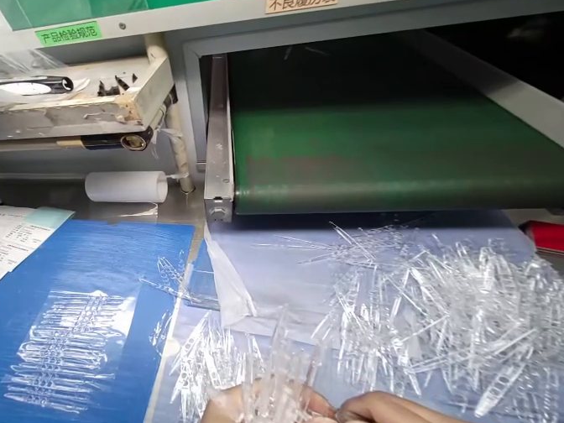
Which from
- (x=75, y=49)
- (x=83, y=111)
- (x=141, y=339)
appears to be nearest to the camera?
(x=83, y=111)

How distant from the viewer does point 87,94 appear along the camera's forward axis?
0.300 meters

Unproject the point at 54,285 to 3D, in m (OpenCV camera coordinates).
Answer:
(-0.383, 0.172, 0.353)

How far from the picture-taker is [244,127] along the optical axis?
1.683 ft

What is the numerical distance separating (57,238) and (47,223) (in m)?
0.074

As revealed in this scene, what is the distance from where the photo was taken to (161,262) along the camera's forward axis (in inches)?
16.87

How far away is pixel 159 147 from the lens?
525 millimetres

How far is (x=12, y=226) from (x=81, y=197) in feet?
0.595

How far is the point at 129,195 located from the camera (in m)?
0.483

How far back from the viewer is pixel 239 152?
457mm

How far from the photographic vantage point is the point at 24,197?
490 mm

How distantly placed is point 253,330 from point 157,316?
14.3 cm

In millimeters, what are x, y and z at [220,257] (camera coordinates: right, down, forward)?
(-97, 103, 442)

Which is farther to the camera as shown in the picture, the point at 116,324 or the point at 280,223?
the point at 280,223

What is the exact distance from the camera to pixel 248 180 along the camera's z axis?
415 mm

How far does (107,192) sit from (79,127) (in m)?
0.269

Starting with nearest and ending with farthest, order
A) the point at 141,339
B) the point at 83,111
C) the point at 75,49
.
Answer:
1. the point at 83,111
2. the point at 141,339
3. the point at 75,49

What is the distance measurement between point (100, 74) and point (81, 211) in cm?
35.4

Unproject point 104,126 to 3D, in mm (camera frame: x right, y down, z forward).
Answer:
(-185, -127, 253)

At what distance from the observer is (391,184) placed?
0.449 m

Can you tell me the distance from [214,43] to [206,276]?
468mm

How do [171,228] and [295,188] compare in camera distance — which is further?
[171,228]

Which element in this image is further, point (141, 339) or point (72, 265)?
point (72, 265)
